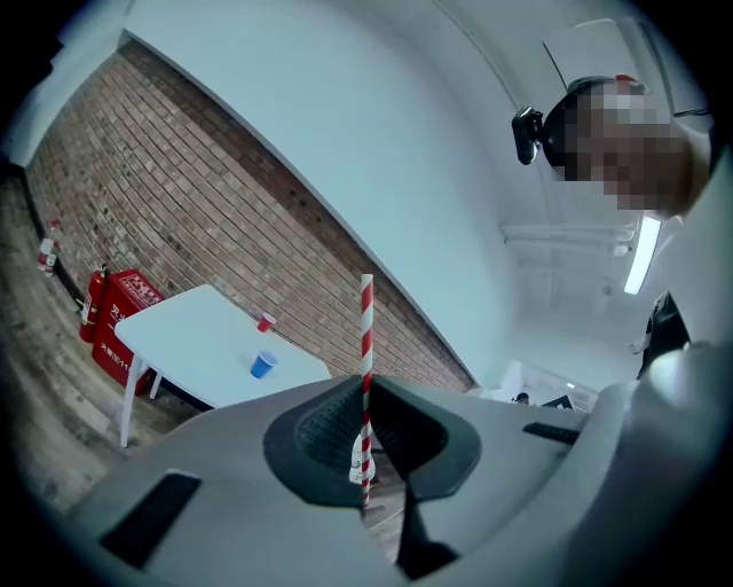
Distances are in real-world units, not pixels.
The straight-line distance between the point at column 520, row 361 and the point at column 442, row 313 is 2.39 metres.
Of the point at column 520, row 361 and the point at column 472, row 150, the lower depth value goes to the point at column 472, row 150.
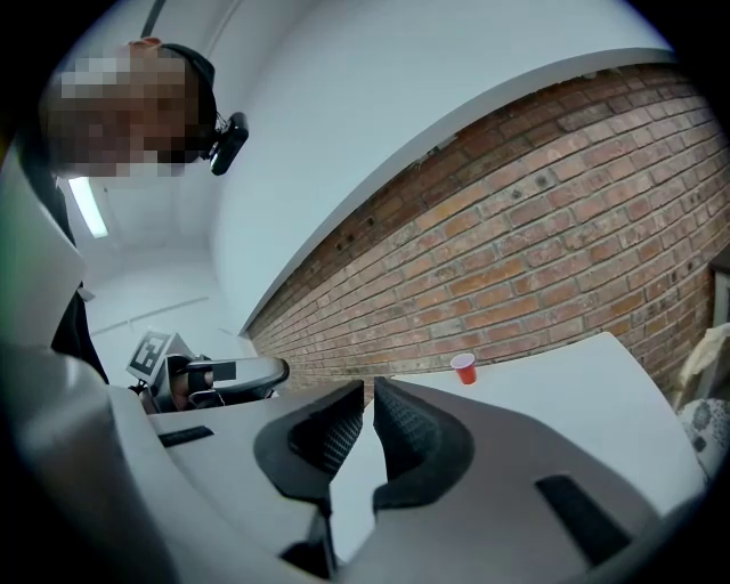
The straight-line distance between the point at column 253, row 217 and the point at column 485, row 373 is 1.49 metres.
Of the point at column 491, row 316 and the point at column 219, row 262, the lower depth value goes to the point at column 491, row 316.
